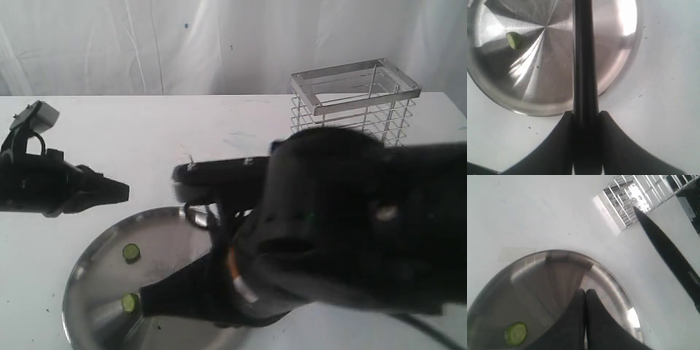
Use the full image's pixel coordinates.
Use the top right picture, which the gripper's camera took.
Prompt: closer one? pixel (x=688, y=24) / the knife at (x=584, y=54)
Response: The knife at (x=584, y=54).

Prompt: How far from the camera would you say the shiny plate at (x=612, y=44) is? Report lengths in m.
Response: 0.258 m.

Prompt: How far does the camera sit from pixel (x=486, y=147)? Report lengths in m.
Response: 0.278 m.

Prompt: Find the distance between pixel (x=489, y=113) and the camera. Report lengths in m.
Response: 0.278 m.

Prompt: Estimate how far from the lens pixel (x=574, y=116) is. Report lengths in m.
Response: 0.105 m.

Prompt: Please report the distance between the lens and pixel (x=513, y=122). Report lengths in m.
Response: 0.274 m.

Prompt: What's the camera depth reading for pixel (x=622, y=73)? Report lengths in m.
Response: 0.256 m.

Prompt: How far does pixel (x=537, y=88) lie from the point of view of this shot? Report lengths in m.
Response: 0.267 m.

